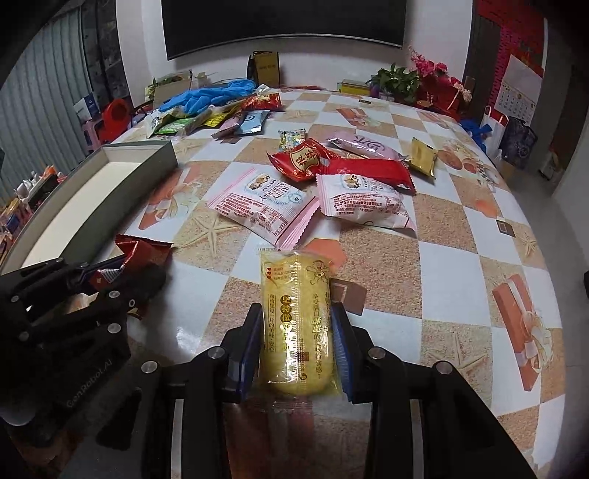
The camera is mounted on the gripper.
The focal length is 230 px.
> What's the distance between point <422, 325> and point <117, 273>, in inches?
about 7.4 in
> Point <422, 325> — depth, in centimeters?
about 11.8 cm
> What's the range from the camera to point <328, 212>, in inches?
about 5.9 in
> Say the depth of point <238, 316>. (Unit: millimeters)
about 124 mm
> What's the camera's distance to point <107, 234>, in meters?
about 0.159 m
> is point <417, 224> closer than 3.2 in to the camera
no
